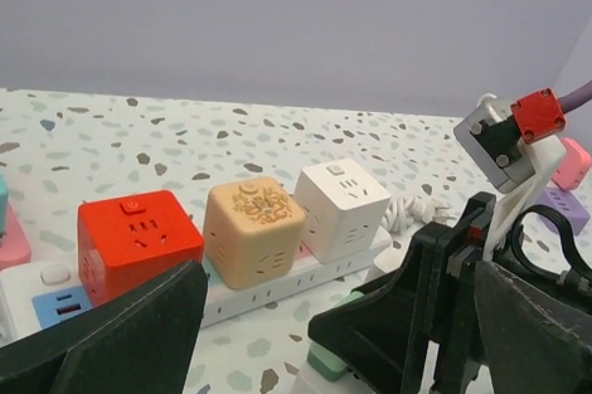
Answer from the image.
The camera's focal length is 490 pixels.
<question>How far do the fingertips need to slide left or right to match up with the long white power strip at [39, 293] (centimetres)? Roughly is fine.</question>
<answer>Roughly 20 cm to the left.</answer>
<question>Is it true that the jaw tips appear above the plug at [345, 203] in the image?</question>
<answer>No.</answer>
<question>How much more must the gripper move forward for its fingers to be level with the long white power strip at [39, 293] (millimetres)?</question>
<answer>Still 77 mm.</answer>
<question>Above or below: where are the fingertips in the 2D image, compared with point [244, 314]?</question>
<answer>In the 2D image, the fingertips are above point [244, 314].</answer>
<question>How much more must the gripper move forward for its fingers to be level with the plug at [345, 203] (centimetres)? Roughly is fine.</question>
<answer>Roughly 17 cm ahead of the tips.</answer>
